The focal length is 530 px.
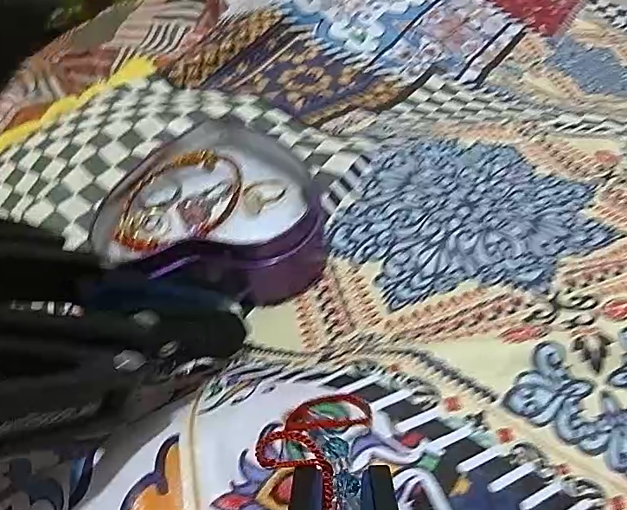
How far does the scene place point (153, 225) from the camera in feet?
0.76

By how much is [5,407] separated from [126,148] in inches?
9.43

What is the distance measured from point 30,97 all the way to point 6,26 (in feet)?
2.79

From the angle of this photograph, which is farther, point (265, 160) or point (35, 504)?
point (265, 160)

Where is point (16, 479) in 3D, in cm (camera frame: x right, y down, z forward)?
(-8.8, 6.1, 12.9)

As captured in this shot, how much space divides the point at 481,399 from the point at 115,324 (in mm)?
107

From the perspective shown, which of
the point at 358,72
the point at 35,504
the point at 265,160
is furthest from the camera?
the point at 358,72

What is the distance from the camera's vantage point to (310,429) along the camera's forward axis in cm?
13.7

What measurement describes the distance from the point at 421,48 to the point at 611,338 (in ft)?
1.22

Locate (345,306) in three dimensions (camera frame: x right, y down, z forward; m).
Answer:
(0.013, 0.020, 0.212)

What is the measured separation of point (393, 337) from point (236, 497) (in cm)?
8.3

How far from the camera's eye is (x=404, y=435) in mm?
135

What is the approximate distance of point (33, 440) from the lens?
0.10 metres

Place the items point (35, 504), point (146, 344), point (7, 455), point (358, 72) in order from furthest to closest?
1. point (358, 72)
2. point (146, 344)
3. point (35, 504)
4. point (7, 455)

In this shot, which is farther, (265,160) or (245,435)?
(265,160)

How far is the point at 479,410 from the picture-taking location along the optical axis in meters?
0.14

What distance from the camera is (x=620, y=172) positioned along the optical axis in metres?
0.25

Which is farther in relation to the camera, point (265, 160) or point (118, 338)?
point (265, 160)

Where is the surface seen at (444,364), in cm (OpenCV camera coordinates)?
(3.9, 3.2, 15.3)

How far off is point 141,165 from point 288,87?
0.19m

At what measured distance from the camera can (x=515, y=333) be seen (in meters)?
0.16

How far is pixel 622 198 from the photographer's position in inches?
9.08

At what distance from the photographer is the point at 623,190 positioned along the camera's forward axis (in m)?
0.23
